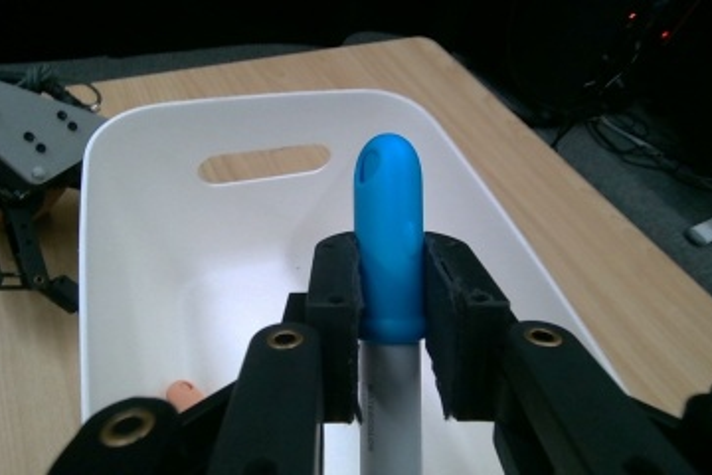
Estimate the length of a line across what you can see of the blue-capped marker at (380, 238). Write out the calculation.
Actual span: about 1.5 cm
Endpoints: (357, 239), (422, 238)
Apparent span = sqrt((422 - 357)^2 + (239 - 238)^2) = 65 px
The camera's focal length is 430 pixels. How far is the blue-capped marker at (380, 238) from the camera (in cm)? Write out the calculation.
Distance = focal length * actual span / apparent span = 430 * 1.5 / 65 = 9.9 cm
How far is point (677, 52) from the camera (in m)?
1.564
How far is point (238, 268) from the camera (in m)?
0.320
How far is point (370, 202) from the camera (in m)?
0.099
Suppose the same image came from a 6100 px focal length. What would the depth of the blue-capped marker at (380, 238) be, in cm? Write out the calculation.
Distance = focal length * actual span / apparent span = 6100 * 1.5 / 65 = 140.8 cm
